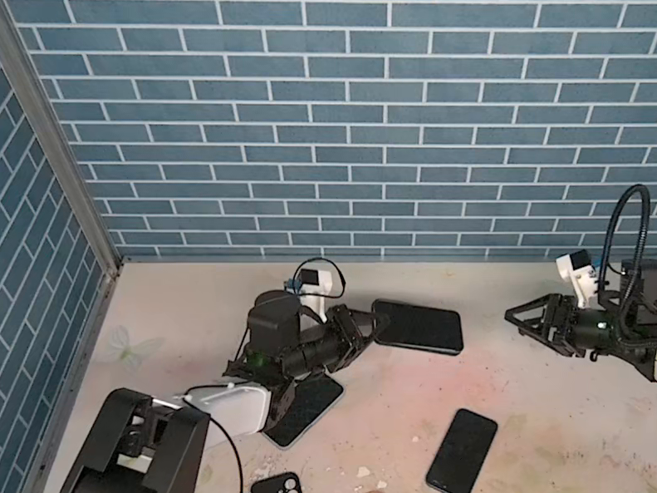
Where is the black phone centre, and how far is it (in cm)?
(453, 470), 94.2 cm
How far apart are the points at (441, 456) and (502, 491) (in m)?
0.11
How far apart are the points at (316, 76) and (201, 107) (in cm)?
20.1
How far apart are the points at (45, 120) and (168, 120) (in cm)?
19.3
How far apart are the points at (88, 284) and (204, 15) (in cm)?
58.0
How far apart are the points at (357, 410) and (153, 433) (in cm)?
50.1
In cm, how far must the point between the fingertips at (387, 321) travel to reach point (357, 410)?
19.6
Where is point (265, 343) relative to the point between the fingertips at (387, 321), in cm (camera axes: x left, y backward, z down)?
15.2, 15.8, 2.6
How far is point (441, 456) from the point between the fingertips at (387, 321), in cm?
23.3
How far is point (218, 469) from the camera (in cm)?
94.5
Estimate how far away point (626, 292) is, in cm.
78.7
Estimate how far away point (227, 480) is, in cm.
93.7
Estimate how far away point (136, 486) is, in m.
0.52
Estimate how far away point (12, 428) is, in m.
0.95
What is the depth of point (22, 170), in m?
0.97
